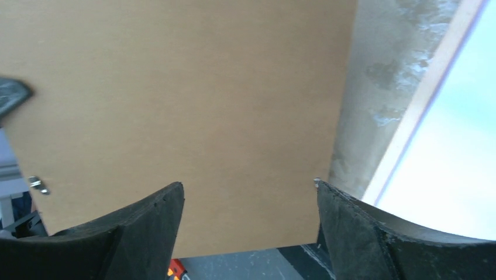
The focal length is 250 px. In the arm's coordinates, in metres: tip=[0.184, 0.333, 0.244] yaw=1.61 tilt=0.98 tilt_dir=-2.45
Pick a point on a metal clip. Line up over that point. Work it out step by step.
Metal clip: pixel (37, 184)
Where the gripper would land: (372, 152)
Error right in the image ≈ -0.207 m
Error up in the image ≈ -0.020 m
Image right, in the arm's axes = (cos(yaw), sin(yaw)) = (cos(1.61), sin(1.61)) = (-0.039, 0.999)
Image up, in the arm's axes = (-sin(yaw), cos(yaw)) = (-0.999, -0.039)
Move = error right · image right + error up · image up = -0.207 · (-0.039, 0.999) + (-0.020) · (-0.999, -0.039) = (0.028, -0.206) m
Goal = tip + move = (0.184, 0.333) + (0.028, -0.206) = (0.212, 0.127) m
Length of the move = √(0.028² + (-0.206)²) = 0.208 m
Lined up to begin with (within 0.02 m)? 0.208 ≥ 0.02, so no
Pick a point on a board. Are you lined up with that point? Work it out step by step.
Board: pixel (188, 87)
Where the gripper would land: (372, 152)
Error right in the image ≈ -0.090 m
Error up in the image ≈ 0.069 m
Image right, in the arm's axes = (cos(yaw), sin(yaw)) = (cos(1.61), sin(1.61)) = (-0.039, 0.999)
Image up, in the arm's axes = (-sin(yaw), cos(yaw)) = (-0.999, -0.039)
Move = error right · image right + error up · image up = -0.090 · (-0.039, 0.999) + 0.069 · (-0.999, -0.039) = (-0.065, -0.093) m
Goal = tip + move = (0.184, 0.333) + (-0.065, -0.093) = (0.119, 0.240) m
Length of the move = √((-0.065)² + (-0.093)²) = 0.113 m
Lined up (within 0.02 m)? 0.113 ≥ 0.02, so no
